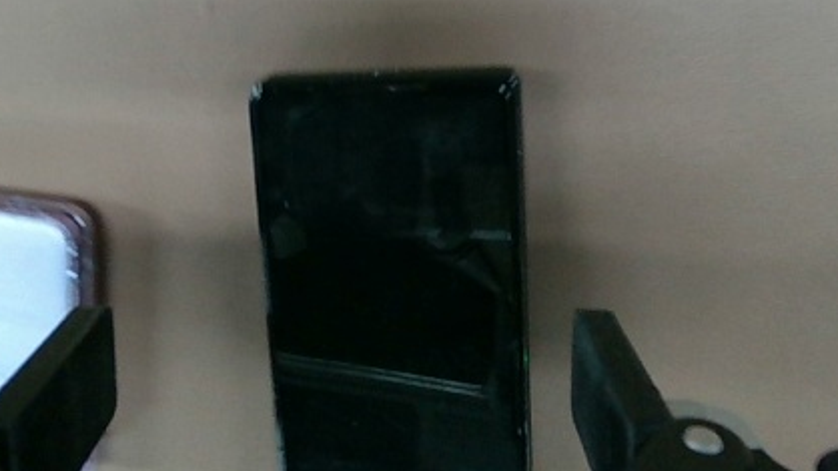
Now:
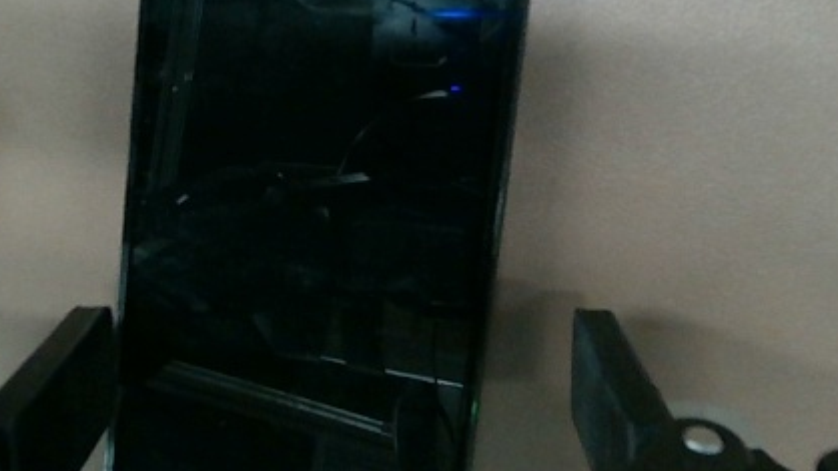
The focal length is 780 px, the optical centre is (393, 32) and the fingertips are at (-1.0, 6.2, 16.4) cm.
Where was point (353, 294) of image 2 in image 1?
[430, 308]
